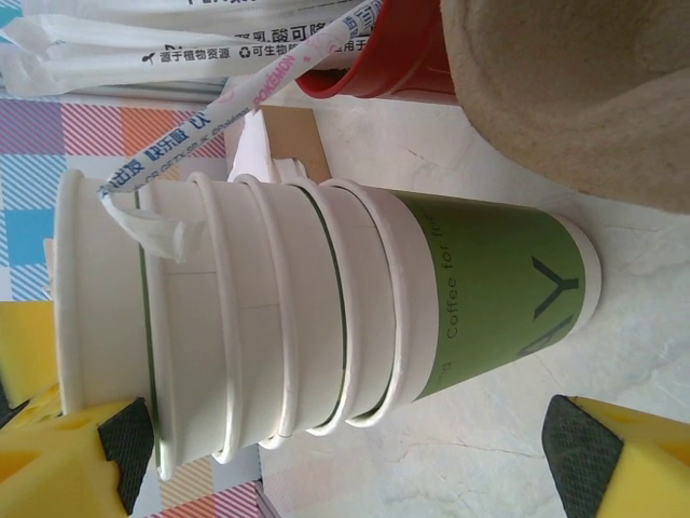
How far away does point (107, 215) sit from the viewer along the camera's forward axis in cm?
9.1

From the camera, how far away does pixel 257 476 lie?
79.3cm

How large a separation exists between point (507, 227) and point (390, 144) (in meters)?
0.18

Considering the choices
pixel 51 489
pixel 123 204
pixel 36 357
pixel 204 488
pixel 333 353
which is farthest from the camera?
pixel 204 488

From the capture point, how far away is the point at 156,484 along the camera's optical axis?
71.1 cm

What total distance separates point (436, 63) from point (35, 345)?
157mm

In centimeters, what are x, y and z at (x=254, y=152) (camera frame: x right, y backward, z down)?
(-7.9, -39.2, -10.0)

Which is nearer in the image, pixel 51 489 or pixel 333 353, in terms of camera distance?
pixel 51 489

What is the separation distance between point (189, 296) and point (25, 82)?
138 mm

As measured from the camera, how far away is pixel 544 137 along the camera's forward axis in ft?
0.24

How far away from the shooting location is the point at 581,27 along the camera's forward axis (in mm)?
88

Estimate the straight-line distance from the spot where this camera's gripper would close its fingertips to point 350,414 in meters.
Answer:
0.03

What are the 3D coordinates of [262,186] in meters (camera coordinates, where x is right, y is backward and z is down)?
(-0.020, -0.111, -0.019)

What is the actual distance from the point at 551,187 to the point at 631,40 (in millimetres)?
113

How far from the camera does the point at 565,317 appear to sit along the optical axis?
0.531ft

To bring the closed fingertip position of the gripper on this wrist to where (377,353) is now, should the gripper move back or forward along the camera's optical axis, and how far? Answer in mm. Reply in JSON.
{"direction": "forward", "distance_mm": 21}

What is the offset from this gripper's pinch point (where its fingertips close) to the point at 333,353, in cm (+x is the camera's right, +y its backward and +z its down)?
(-0.3, -1.5, -1.1)

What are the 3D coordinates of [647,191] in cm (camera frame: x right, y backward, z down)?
(4.5, -6.1, -1.0)

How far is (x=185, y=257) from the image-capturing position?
0.286ft

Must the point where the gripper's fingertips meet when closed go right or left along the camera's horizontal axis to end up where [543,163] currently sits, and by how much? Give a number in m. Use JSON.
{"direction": "right", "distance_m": 0.034}

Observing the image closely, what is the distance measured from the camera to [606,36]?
90mm

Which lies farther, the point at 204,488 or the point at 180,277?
the point at 204,488

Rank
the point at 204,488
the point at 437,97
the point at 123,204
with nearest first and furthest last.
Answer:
the point at 123,204, the point at 437,97, the point at 204,488

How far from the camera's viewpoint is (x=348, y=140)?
362 millimetres

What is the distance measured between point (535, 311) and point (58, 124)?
79.2cm

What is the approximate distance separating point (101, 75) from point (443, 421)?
27.2 cm
